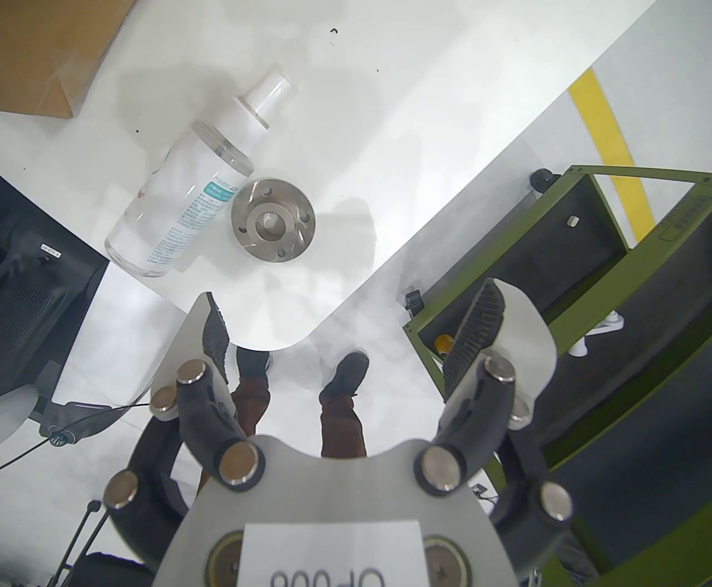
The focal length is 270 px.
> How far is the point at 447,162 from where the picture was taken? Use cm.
About 18.1 centimeters.
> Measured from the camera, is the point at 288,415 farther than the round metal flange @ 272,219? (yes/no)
yes
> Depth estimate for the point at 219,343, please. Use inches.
Somewhere near 4.0 inches.
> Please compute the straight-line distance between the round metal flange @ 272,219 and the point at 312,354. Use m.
roughly 0.828 meters
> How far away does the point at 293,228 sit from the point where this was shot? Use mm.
Looks like 173 millimeters.
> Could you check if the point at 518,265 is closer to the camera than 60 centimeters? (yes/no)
no
